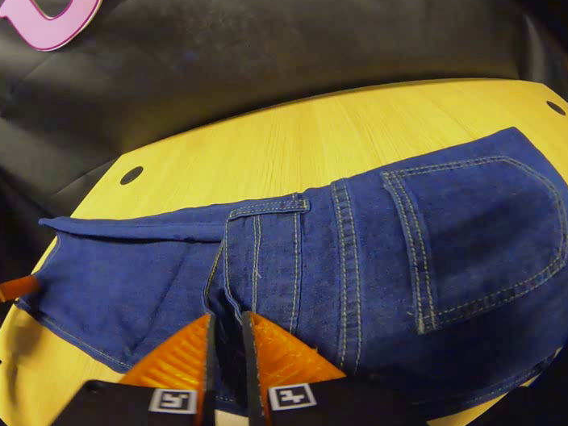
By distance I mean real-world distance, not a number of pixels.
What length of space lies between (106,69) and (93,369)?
1.612 ft

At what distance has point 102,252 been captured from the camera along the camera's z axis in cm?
24.0

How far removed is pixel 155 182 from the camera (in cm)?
34.6

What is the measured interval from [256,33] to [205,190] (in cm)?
27.8

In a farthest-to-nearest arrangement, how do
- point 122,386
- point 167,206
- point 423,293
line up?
1. point 167,206
2. point 423,293
3. point 122,386

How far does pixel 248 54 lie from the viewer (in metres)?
0.321

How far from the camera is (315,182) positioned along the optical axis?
0.838 feet

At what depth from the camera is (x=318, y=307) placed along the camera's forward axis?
138 millimetres

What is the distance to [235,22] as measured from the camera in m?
0.273

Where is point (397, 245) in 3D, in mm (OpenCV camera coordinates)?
(70, 22, 146)

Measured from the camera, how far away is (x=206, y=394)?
65 millimetres

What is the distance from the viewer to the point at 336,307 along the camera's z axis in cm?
13.3

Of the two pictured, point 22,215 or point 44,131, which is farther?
point 22,215

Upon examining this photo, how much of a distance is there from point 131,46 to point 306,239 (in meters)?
0.419

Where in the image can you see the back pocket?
(475,235)

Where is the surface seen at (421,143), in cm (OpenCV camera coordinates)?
(16.4, -8.7, 25.7)

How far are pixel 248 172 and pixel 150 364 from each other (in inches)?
10.12

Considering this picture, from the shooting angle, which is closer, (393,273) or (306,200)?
(393,273)
